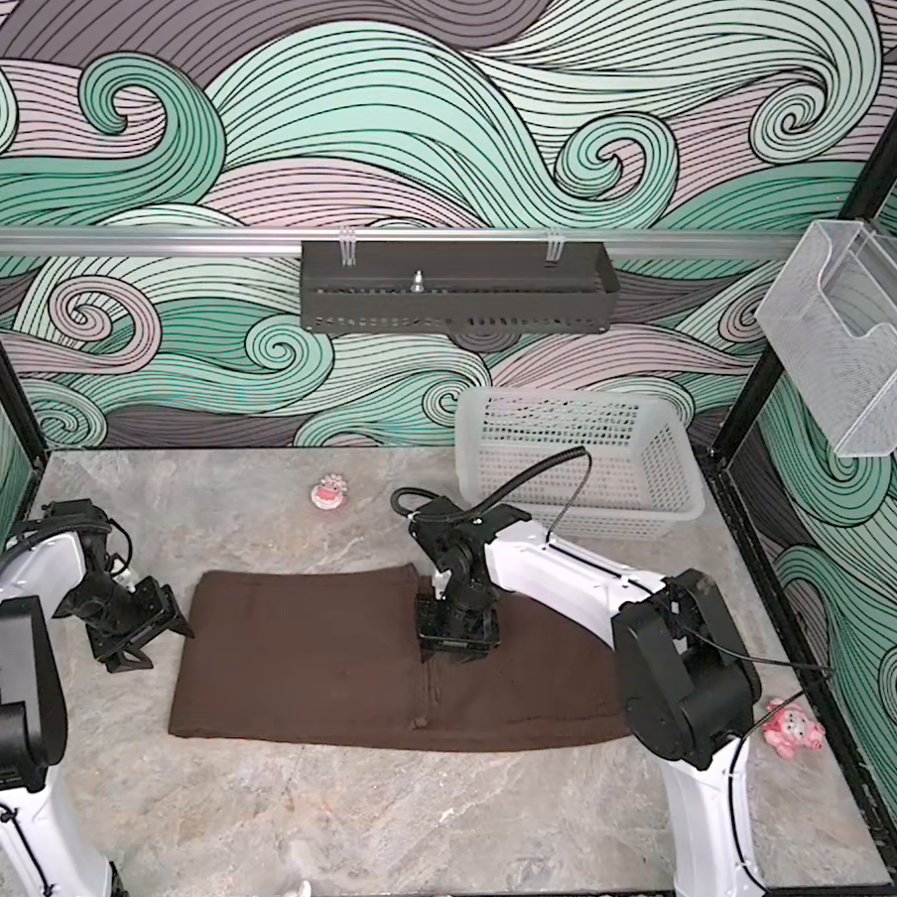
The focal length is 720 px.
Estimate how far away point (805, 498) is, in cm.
108.3
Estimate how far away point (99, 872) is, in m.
0.653
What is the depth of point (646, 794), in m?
0.867
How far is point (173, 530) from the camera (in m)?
1.142
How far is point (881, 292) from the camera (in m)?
0.884
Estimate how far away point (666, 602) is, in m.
0.586
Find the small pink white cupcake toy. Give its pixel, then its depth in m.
(330, 493), 1.147 m
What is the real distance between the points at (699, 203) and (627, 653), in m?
0.704
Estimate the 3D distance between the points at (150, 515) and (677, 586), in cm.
83.2
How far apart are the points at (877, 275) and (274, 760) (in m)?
0.963
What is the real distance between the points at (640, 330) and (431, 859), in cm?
82.7
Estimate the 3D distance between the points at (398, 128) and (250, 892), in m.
0.912
